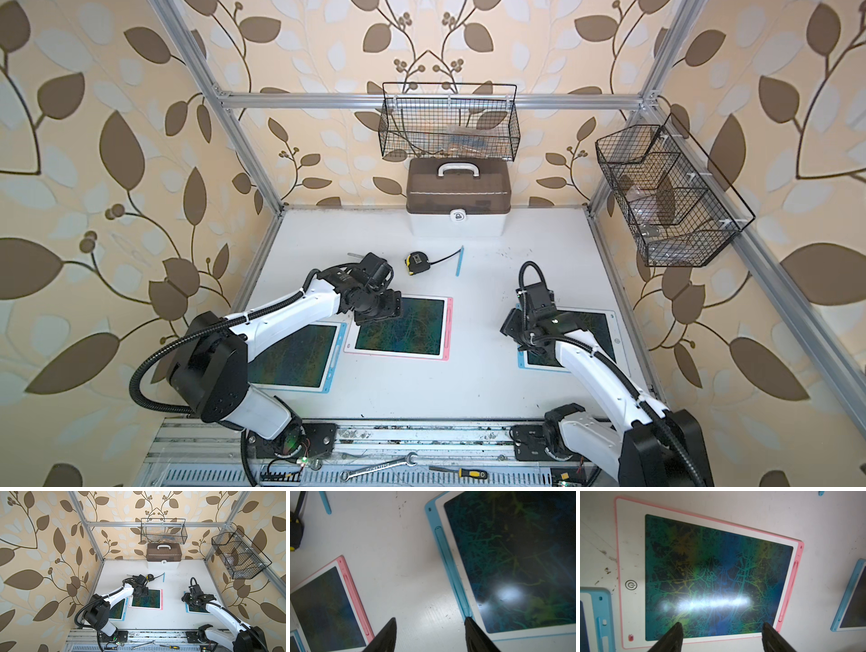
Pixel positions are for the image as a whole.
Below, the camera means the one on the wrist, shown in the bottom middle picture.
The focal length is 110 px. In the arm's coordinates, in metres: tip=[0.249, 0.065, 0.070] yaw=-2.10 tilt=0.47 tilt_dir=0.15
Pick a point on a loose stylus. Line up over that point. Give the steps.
Loose stylus: at (321, 492)
Spot straight below the gripper: (442, 595)
Gap right in the image ~ -0.246 m
Gap up in the image ~ 0.170 m
Image right, in the arm's axes = (cos(yaw), sin(yaw)) = (cos(-2.10), sin(-2.10)) = (-0.505, -0.863)
Image up, in the arm's axes = (-sin(yaw), cos(yaw)) = (0.863, -0.505)
Move = gap right * image right + gap up * image up = -0.246 * (-0.505, -0.863) + 0.170 * (0.863, -0.505) = (0.271, 0.126) m
Goal = tip + move = (0.249, 0.065) + (0.271, 0.126) = (0.520, 0.191) m
Length of the move = sqrt(0.271**2 + 0.126**2) = 0.299 m
Lined up already (within 0.02 m)? 0.299 >= 0.02, so no
